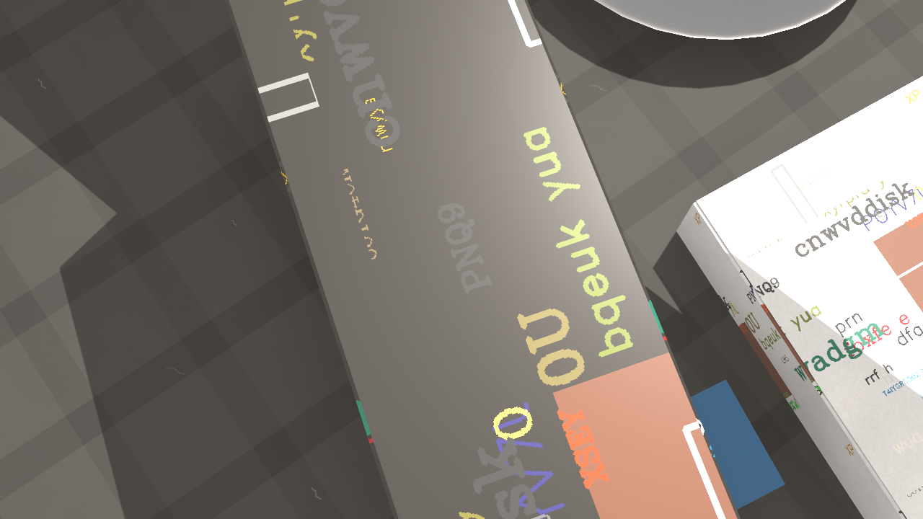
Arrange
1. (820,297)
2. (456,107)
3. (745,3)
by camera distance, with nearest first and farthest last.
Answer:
(456,107), (820,297), (745,3)

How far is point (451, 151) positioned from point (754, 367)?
186mm

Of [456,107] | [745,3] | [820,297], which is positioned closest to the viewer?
[456,107]

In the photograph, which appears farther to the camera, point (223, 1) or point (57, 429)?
point (223, 1)

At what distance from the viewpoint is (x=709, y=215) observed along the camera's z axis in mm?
367

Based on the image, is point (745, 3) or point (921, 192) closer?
point (921, 192)

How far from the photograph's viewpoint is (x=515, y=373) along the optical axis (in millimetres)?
225

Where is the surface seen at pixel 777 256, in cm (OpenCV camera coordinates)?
(10.1, -0.1, 36.3)

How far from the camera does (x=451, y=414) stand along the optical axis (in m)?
0.222

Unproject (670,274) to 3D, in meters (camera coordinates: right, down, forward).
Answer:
(0.072, 0.005, 0.392)

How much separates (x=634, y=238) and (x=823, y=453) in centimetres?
9.4

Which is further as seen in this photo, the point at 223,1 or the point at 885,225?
the point at 223,1

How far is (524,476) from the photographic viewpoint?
0.718 feet

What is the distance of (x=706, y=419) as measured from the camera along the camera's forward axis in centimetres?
34.2

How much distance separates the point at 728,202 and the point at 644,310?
0.494ft

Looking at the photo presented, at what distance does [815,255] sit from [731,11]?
99 millimetres

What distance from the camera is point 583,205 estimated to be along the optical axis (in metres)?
0.235

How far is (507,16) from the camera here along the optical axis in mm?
247

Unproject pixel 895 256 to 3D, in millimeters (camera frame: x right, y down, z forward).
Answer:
(138, -1, 363)

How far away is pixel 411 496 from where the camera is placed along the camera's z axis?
0.218 m

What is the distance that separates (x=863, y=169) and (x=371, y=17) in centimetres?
19.7

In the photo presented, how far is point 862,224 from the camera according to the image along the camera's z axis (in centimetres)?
36.6

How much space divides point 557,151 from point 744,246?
0.145 m
